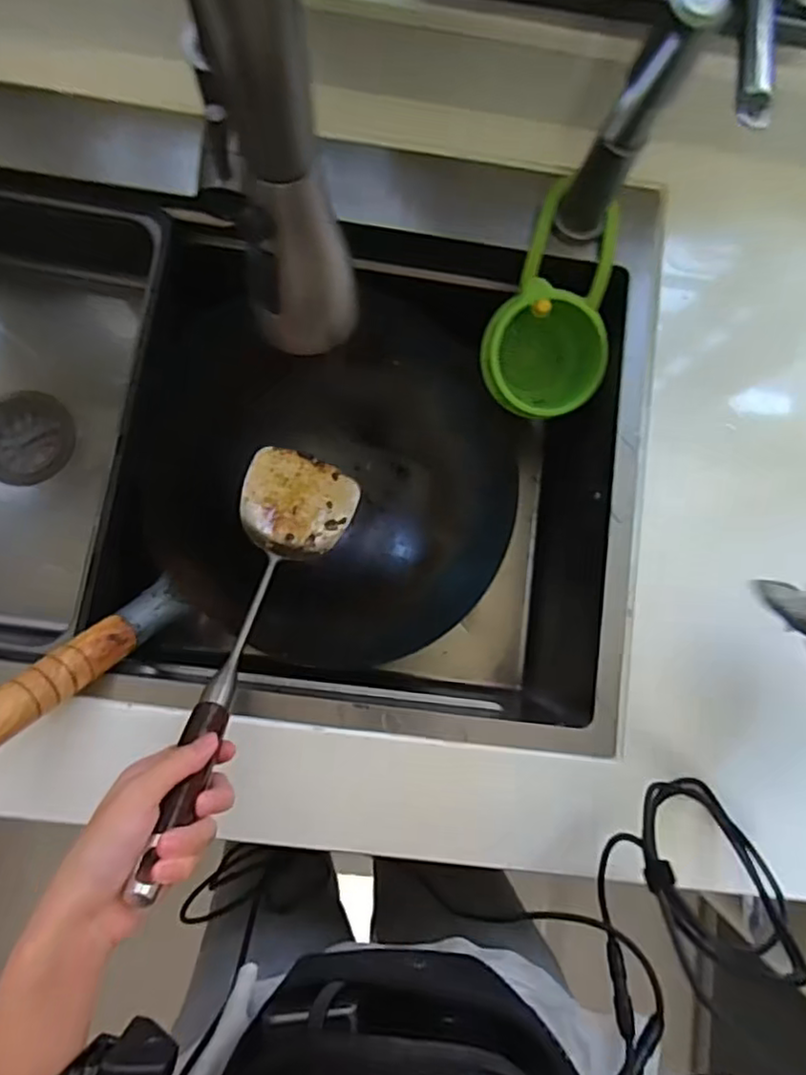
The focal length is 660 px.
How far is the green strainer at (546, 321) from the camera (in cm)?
58.9
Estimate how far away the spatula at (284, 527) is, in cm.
47.0
